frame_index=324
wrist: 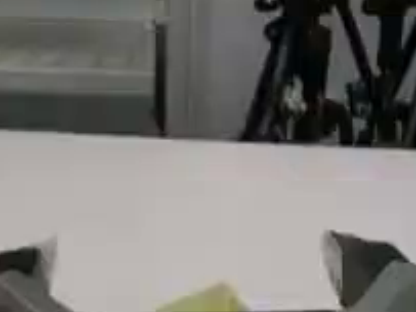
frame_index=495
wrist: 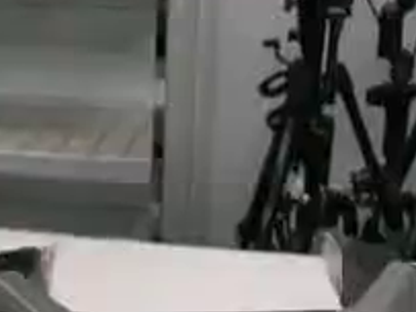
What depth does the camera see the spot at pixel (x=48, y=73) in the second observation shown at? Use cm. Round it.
around 145 cm

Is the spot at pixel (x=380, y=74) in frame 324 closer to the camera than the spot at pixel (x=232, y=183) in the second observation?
yes

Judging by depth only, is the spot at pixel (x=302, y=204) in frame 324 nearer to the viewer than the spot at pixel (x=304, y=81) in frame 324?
yes

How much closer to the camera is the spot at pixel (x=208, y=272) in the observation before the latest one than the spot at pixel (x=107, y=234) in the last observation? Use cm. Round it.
106 cm

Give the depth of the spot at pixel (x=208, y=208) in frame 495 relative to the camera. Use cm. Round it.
around 161 cm

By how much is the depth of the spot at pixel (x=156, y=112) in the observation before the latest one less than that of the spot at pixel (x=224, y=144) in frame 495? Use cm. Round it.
57 cm

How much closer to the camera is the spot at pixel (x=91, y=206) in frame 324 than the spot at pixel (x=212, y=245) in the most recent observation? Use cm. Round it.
111 cm

